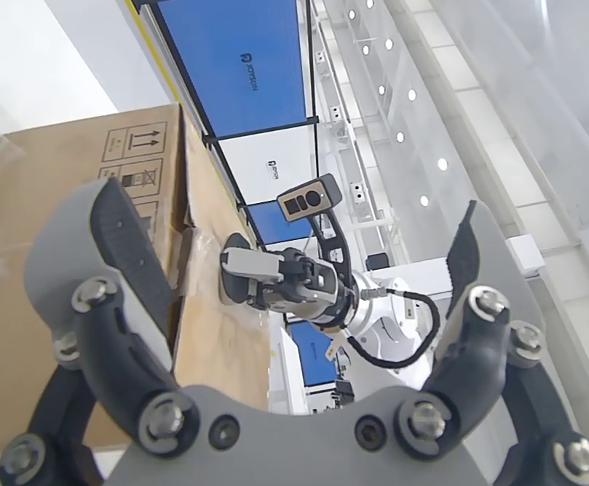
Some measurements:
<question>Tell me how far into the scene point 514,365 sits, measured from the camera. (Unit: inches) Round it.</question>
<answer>3 inches</answer>
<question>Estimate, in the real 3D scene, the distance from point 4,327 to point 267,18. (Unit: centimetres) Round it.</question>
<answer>256 centimetres</answer>
